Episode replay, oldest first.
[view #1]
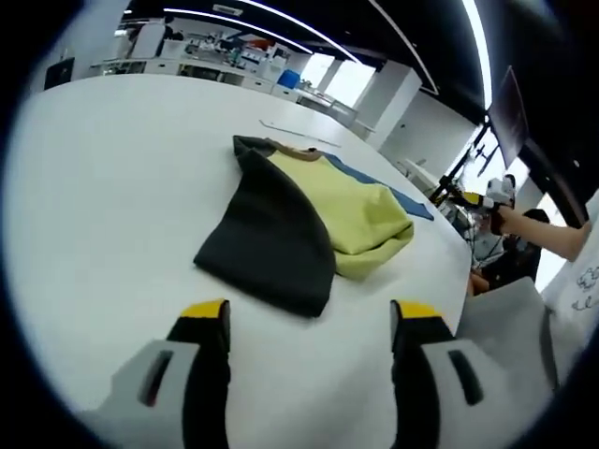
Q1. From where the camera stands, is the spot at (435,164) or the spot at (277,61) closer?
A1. The spot at (277,61)

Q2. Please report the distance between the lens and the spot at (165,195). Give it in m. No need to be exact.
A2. Approx. 0.16m

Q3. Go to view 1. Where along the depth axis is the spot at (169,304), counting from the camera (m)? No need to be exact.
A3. Approx. 0.10m

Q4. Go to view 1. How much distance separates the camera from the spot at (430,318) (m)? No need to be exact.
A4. Approx. 0.08m

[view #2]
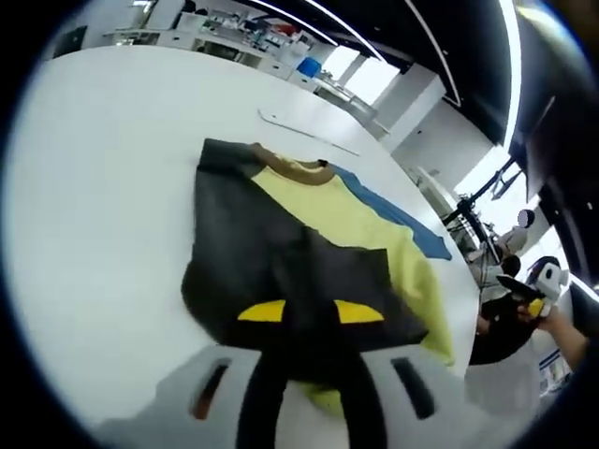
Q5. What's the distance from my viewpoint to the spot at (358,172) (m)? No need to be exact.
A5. Approx. 0.41m

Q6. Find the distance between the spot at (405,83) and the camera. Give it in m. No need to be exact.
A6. Approx. 3.33m

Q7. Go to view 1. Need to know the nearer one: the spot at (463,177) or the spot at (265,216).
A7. The spot at (265,216)

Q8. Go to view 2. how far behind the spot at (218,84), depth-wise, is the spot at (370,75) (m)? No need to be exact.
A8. Approx. 4.19m

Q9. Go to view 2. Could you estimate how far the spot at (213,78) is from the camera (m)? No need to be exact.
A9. Approx. 0.36m

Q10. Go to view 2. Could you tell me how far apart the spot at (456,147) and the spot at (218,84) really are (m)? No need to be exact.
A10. Approx. 5.32m

